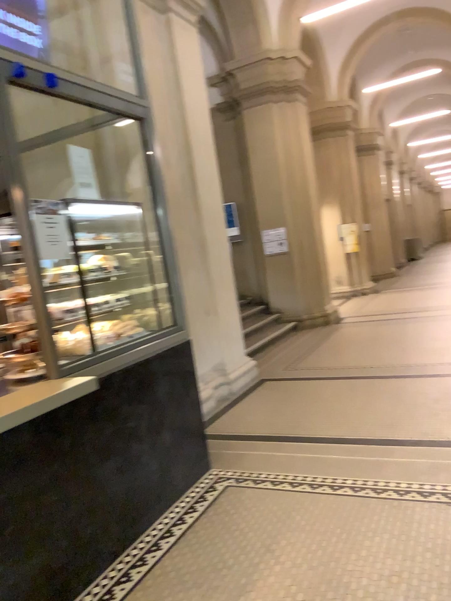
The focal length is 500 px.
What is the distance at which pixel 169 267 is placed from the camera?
344cm

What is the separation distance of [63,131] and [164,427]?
7.22ft

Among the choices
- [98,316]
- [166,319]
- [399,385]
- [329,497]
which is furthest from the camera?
[399,385]

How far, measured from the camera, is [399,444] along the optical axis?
340cm

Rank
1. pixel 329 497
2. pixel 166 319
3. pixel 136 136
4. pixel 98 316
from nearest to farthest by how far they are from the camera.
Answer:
pixel 329 497 → pixel 98 316 → pixel 166 319 → pixel 136 136

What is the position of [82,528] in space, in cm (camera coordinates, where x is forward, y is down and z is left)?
(239, 110, 69)

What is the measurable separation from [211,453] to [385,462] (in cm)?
125

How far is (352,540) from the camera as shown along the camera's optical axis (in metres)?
2.41

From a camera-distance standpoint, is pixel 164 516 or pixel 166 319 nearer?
pixel 164 516

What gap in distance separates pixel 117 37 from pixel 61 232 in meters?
2.34

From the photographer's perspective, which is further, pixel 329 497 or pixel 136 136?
pixel 136 136

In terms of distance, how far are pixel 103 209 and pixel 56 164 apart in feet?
4.43

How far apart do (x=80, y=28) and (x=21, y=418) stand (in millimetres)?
3388

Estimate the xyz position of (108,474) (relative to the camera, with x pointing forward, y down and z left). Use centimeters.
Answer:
(260, 91, 61)

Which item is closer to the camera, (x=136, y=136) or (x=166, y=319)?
(x=166, y=319)

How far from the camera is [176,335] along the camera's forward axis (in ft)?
10.9

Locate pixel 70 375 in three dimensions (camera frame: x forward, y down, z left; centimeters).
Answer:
(242, 37, 75)

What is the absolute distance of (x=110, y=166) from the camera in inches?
163

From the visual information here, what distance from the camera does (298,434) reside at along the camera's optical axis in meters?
3.83

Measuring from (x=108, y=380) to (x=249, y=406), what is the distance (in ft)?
7.38

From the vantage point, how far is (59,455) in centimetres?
230

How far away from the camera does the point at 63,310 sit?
2.84 meters

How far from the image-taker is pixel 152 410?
300 centimetres
